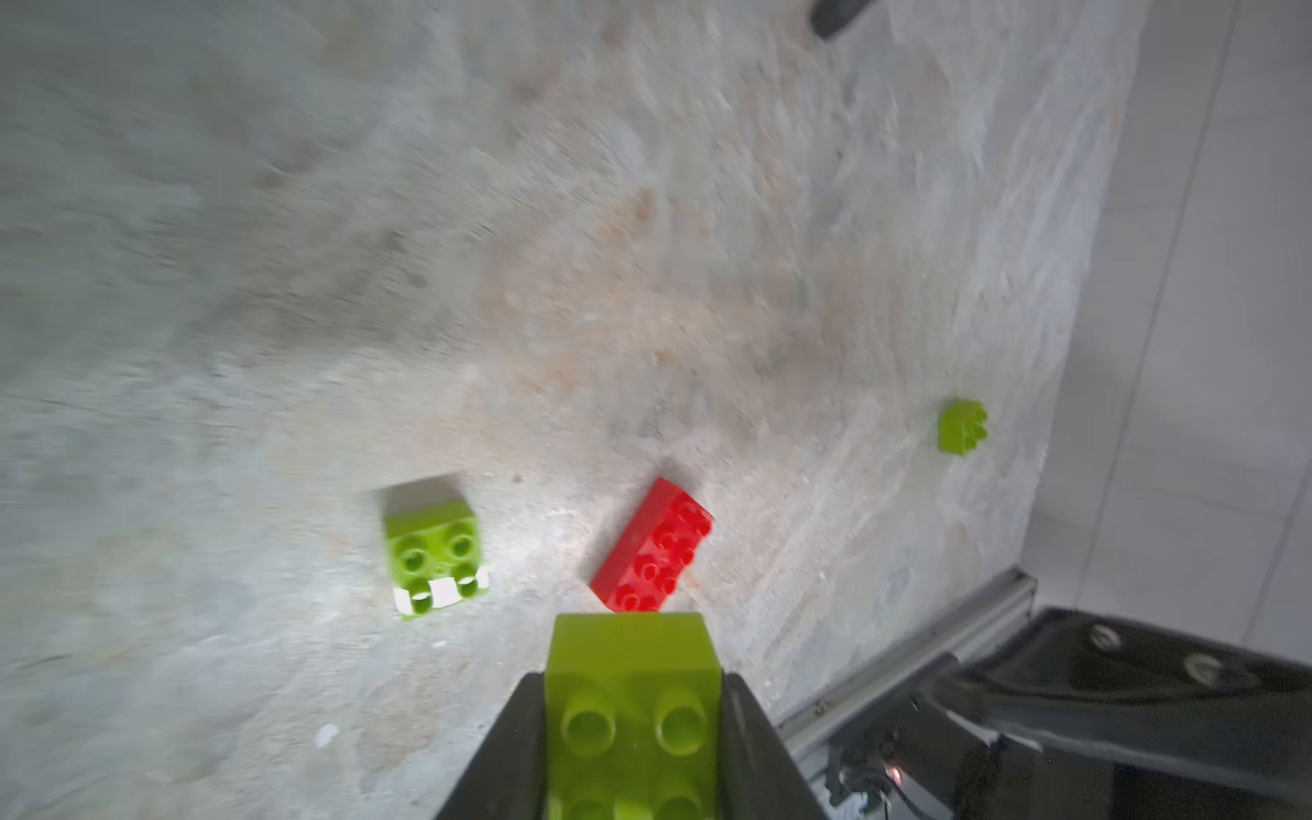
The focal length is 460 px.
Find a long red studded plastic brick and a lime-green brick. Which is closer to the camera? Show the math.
Long red studded plastic brick: at (653, 553), depth ≈ 21.8 cm
Lime-green brick: at (635, 673), depth ≈ 8.0 cm
Compare the depths: 8.0 < 21.8
Closer to the camera: lime-green brick
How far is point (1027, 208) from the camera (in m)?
0.368
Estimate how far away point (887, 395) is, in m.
0.323
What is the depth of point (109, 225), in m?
0.119
